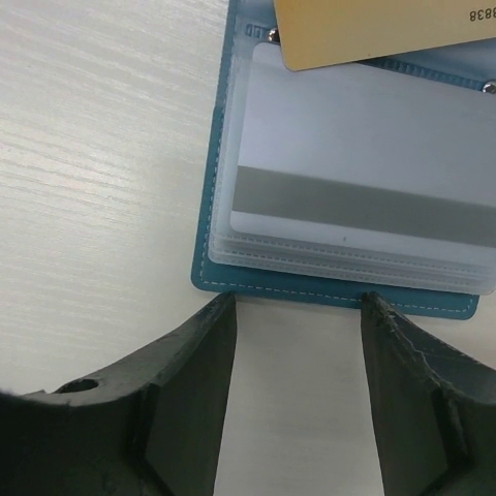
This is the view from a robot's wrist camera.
Side of the gold credit card with respect to the end effector: left or right?

Right.

Is the wallet leftward or rightward of the gripper?

Right.

Along the approach vector, what's the offset from the TCP to the gold credit card (millimeters)?

43 mm.

Distance from the jaw tips to the wallet along the approach axis (millimeters)?

21 mm.

